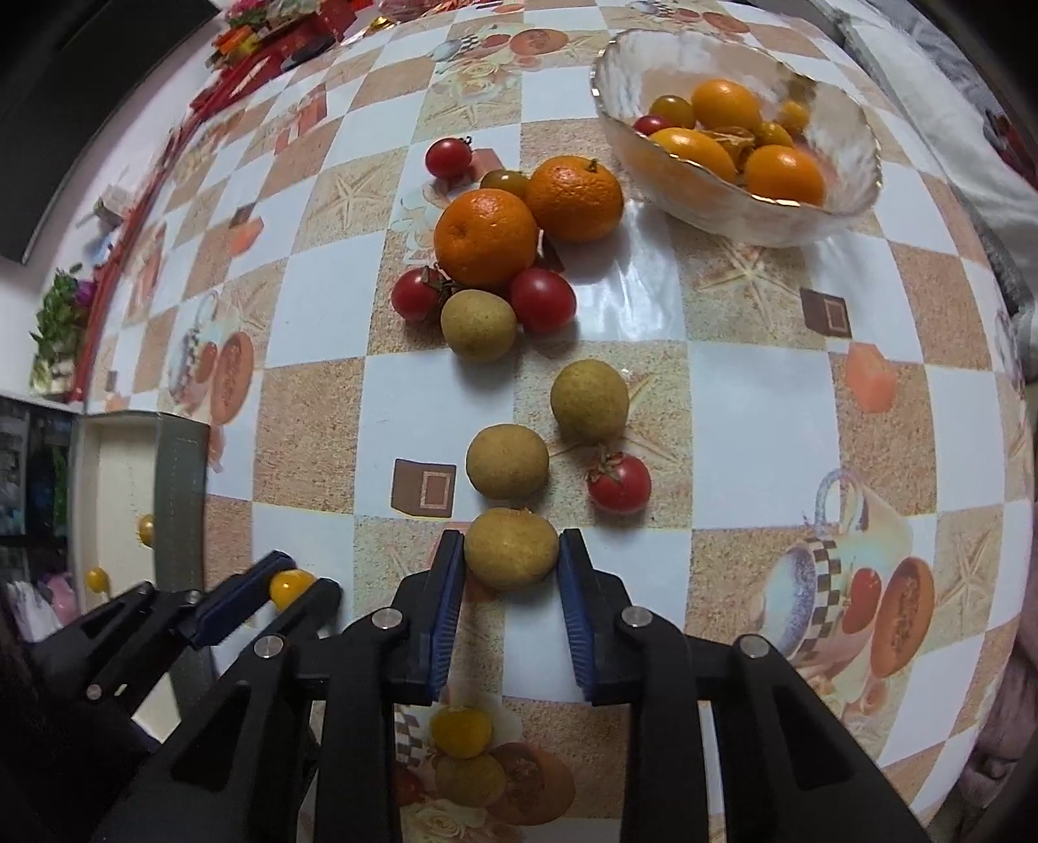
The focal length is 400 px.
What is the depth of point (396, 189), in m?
0.17
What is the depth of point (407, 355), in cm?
15.2
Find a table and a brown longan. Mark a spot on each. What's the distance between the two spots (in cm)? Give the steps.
Table: pixel (746, 403), depth ≈ 12.1 cm
Brown longan: pixel (511, 548), depth ≈ 10.6 cm
Offset across the image ≈ 9.2 cm
Depth offset = 12.1 − 10.6 = 1.5 cm
Total distance = √(offset across the image² + depth offset²) = √(9.2² + 1.5²) = 9.3 cm
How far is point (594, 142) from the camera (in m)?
0.15
